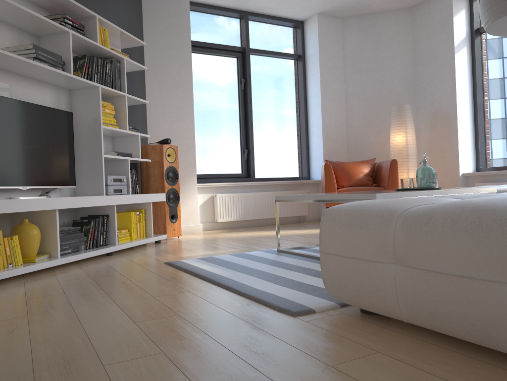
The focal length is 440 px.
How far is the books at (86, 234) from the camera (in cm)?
352.5
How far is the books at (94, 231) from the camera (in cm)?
361.5
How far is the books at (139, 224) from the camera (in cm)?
431.2
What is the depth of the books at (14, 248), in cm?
282.7
